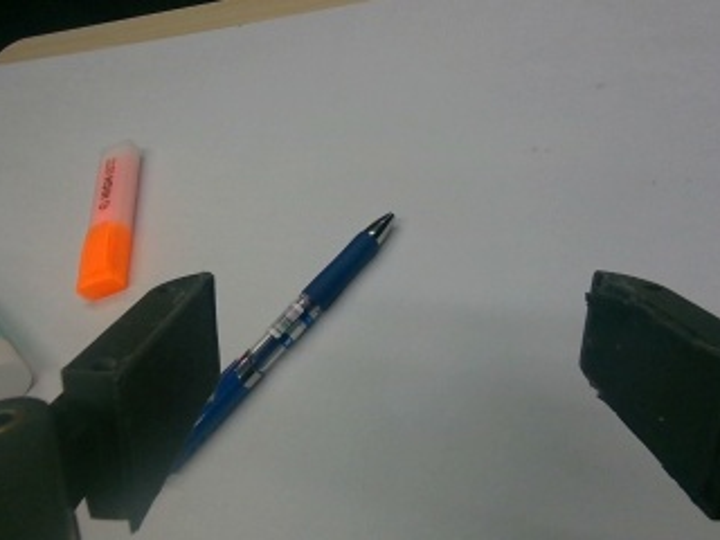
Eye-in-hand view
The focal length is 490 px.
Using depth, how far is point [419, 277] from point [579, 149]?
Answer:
9.3cm
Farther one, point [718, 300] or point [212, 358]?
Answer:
point [718, 300]
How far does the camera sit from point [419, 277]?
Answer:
20.2cm
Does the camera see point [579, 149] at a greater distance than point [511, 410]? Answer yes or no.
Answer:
yes
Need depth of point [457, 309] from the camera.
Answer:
18.9cm
